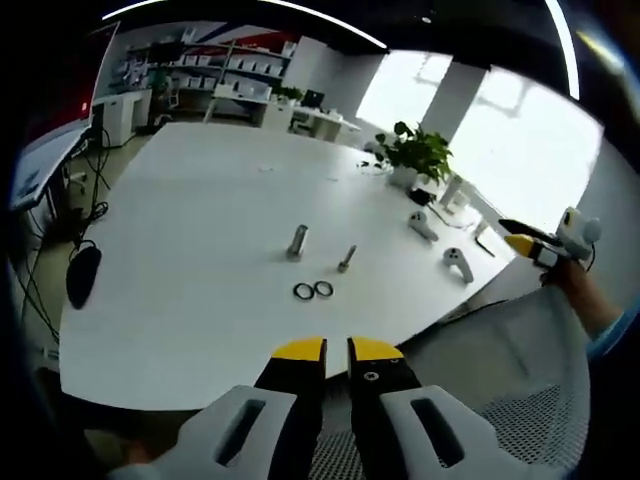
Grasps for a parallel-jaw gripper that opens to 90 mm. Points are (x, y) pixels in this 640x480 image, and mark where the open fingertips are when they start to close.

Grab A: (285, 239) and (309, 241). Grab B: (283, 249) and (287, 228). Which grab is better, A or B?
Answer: A

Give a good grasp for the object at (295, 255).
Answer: [[283, 237], [312, 247]]

